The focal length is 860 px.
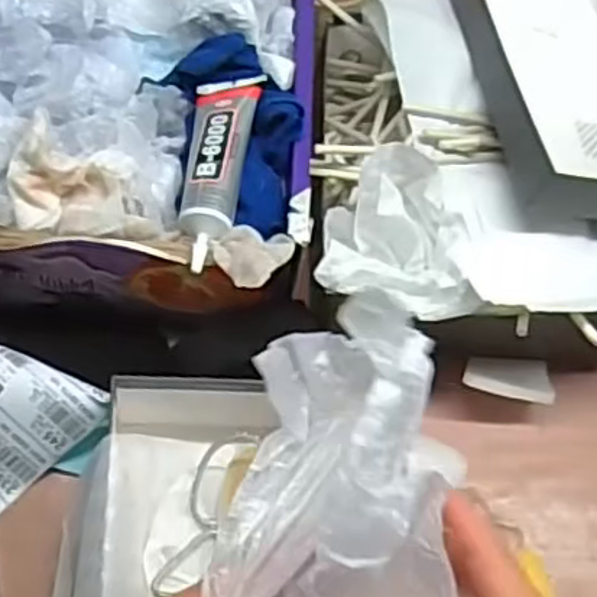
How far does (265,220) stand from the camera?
2.076 feet

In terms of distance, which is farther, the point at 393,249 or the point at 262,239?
the point at 393,249

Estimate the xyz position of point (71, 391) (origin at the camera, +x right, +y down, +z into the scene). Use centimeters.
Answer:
(-17.2, 7.0, 64.3)

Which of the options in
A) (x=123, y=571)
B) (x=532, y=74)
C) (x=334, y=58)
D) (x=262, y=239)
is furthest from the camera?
(x=334, y=58)

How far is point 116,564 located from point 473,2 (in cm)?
51.9

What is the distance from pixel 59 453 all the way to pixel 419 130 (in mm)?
374

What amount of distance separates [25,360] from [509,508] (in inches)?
15.32

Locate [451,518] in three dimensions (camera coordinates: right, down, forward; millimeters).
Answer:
(65, 94, 379)

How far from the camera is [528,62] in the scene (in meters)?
0.74

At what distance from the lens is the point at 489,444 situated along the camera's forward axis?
71.4 cm

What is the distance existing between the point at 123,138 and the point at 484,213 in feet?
0.93

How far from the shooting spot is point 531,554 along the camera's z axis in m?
0.65

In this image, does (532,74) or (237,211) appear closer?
(237,211)

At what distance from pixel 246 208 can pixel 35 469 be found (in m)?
0.26

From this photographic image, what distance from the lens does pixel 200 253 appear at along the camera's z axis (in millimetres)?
600

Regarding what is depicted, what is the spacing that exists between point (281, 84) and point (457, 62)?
0.15 meters

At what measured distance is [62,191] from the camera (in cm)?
63.3

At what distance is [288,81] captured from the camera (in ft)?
2.23

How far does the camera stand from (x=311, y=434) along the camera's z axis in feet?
1.25

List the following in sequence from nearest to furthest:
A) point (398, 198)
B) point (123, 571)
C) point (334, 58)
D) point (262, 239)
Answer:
point (123, 571) → point (262, 239) → point (398, 198) → point (334, 58)

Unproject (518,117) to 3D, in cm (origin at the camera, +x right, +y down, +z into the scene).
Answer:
(16.0, -13.3, 65.3)

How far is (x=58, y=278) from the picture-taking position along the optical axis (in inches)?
25.46

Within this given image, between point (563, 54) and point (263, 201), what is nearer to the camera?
point (263, 201)
